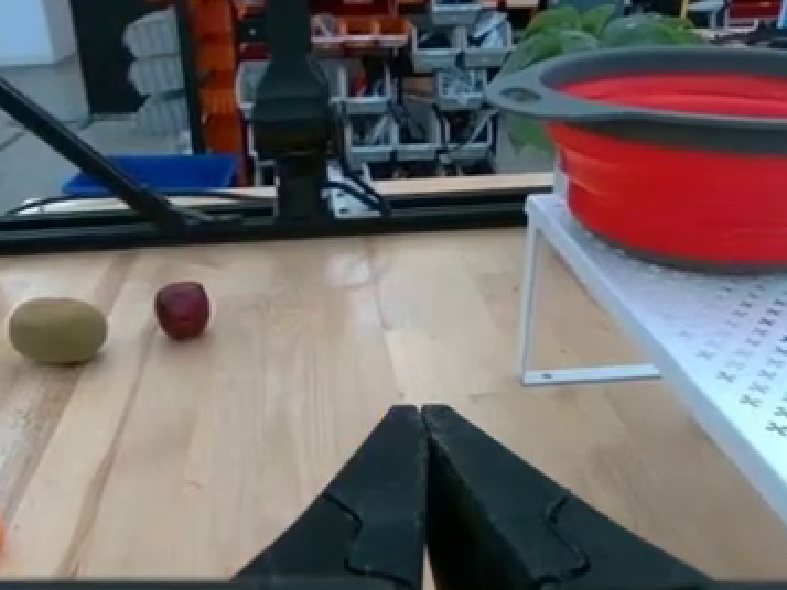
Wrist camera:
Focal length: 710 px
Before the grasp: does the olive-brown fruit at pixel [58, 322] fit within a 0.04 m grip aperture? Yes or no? no
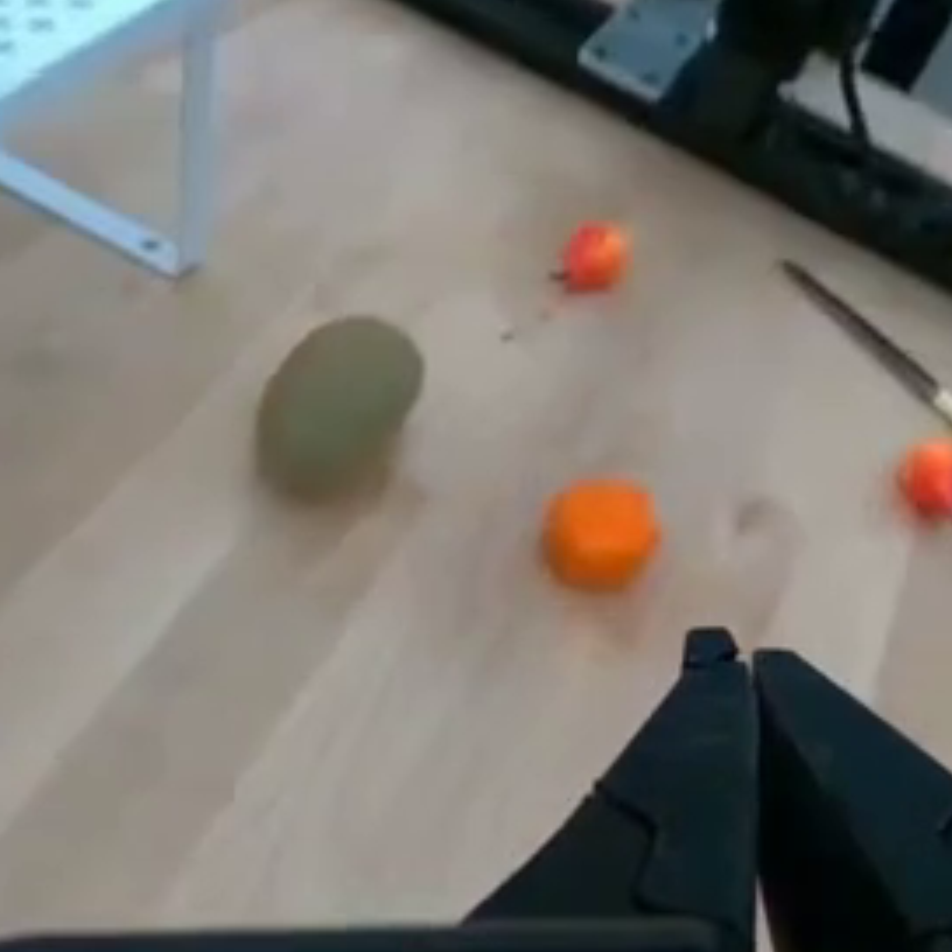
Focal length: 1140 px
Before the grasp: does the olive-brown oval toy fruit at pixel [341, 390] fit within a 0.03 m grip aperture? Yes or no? no
